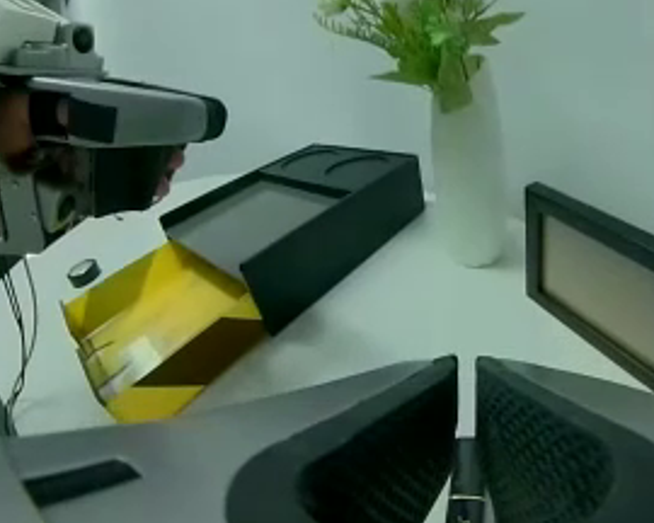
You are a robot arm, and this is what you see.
[request] Let me know the depth of the spot at pixel x=439, y=76. I need it in centimeters.
[reply] I'd say 24.3cm.
[request] Estimate depth: the spot at pixel x=178, y=73. I need it in centimeters.
[reply] I'd estimate 104.5cm.
[request] Tell me how far it is between the spot at pixel x=580, y=54 and the spot at pixel x=553, y=88. I need it in centimeters.
[reply] They're about 4.8cm apart.
[request] Say how far the spot at pixel x=178, y=73 is from the spot at pixel x=333, y=47. I need it in centimeters.
[reply] About 72.6cm apart.
